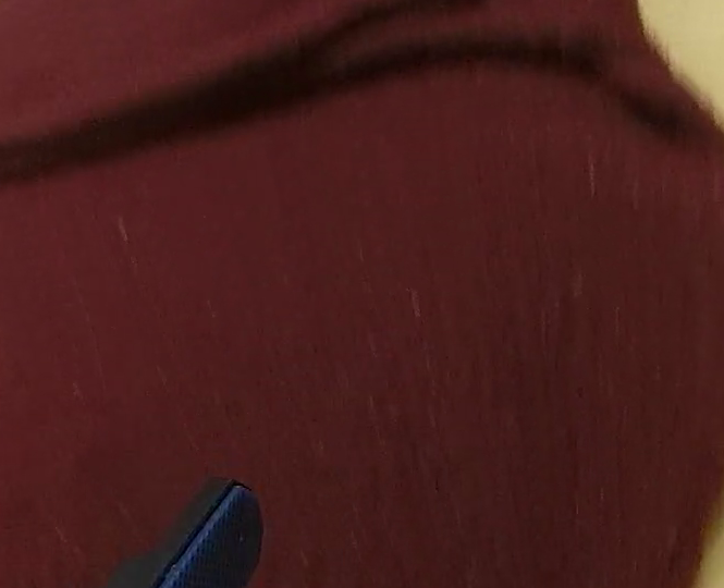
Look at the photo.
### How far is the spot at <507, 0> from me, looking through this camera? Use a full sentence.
The spot at <507, 0> appears at a camera distance of 0.25 meters.

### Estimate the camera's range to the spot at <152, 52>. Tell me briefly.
The scene depth at the spot at <152, 52> is 0.31 meters.

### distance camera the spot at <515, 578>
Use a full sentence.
Measured from the camera, the spot at <515, 578> is 0.16 meters away.

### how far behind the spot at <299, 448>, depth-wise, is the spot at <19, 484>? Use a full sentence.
Seen from the camera, the spot at <19, 484> lies further off than the spot at <299, 448> by about 0.03 meters.

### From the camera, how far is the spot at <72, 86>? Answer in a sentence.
The camera's distance to the spot at <72, 86> comes out to 0.32 meters.

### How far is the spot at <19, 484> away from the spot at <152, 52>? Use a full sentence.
The distance separating the spot at <19, 484> and the spot at <152, 52> is roughly 0.20 meters.

